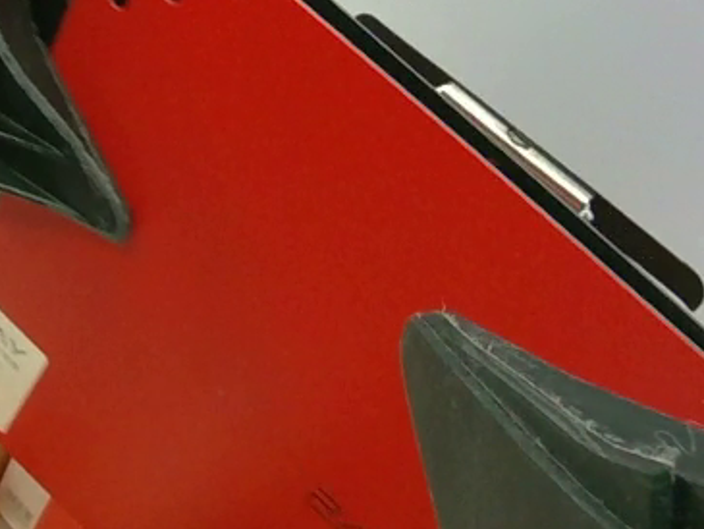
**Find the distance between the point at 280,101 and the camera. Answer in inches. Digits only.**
10.1

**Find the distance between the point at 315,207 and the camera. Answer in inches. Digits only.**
10.6

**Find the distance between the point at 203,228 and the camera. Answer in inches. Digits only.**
11.5

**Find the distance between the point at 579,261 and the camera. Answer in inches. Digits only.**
9.6

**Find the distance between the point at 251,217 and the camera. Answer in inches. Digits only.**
11.0

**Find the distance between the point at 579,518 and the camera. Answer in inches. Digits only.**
3.7

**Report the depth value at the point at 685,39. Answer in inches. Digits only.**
19.1

